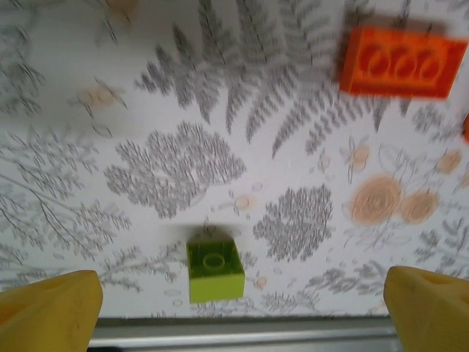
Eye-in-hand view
- Is the claw currently positioned right of the lone green brick seen at x=214, y=273? Answer in JSON.
- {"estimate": true}
- In the image, is the single orange brick seen at x=401, y=62 up or down from the lone green brick seen at x=214, y=273? Answer in JSON.
- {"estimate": "up"}
- Looking at this shot, are the fingertips on the right side of the single orange brick seen at x=401, y=62? Answer in JSON.
- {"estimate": false}
- Would the fingertips undershoot the level of the single orange brick seen at x=401, y=62 were the gripper moved 5 inches forward along its axis? Answer in JSON.
- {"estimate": false}
- Does pushing the gripper 1.2 inches ahead make its fingertips overshoot the lone green brick seen at x=214, y=273? Answer in JSON.
- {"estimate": false}
